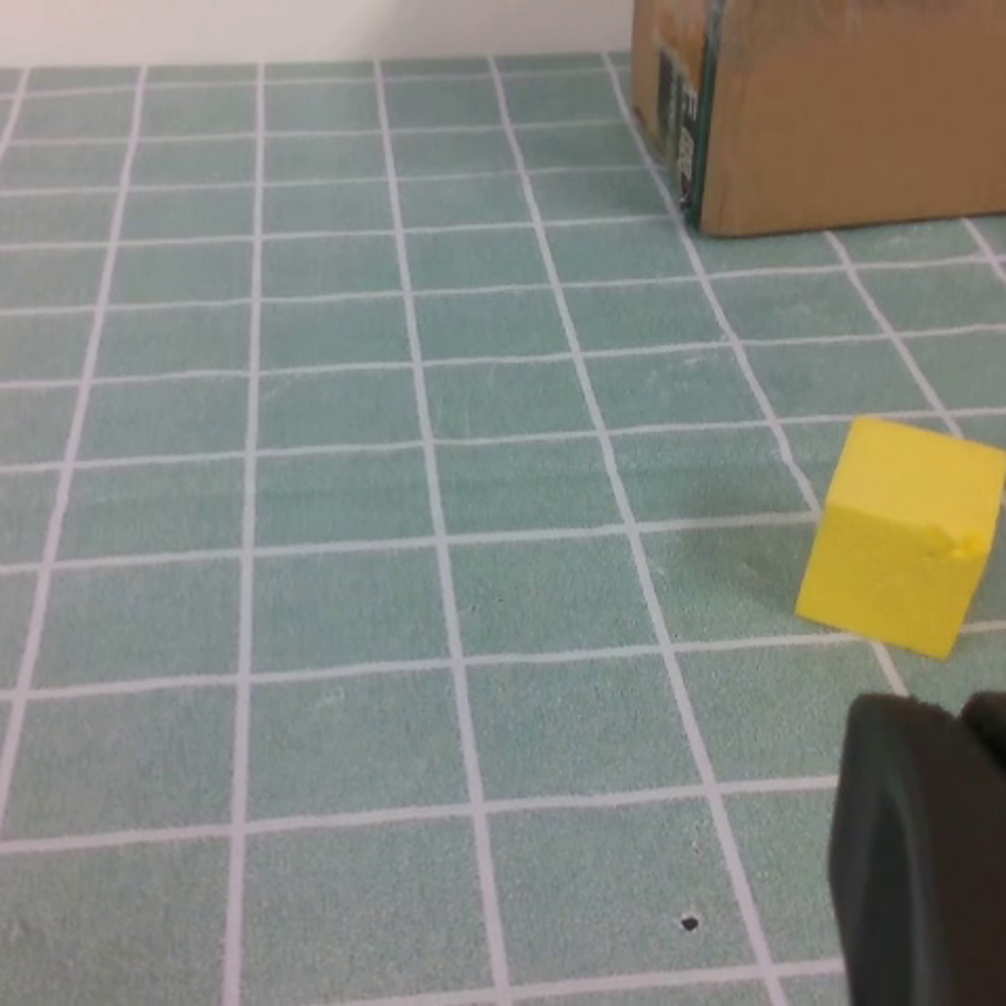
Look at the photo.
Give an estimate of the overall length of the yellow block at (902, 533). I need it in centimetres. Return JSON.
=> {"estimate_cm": 4.9}
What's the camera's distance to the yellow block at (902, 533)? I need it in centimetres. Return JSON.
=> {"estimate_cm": 27.3}
